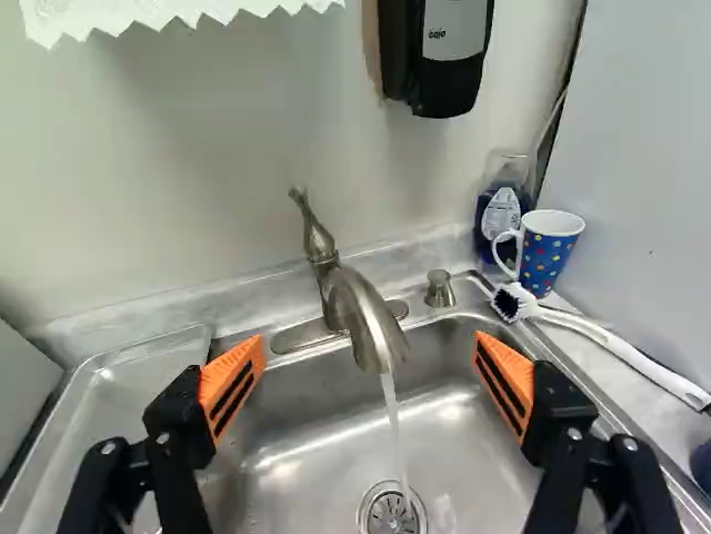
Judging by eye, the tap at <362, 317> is 0.245 m from the camera.
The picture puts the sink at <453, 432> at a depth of 0.521 m.
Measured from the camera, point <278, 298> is 0.526 m away.
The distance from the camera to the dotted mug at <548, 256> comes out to 0.427 m.
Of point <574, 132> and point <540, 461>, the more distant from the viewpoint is point <574, 132>.
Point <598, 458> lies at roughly 0.099 m from the camera.
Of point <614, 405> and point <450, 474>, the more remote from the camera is point <450, 474>.
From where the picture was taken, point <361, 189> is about 0.471 m away.
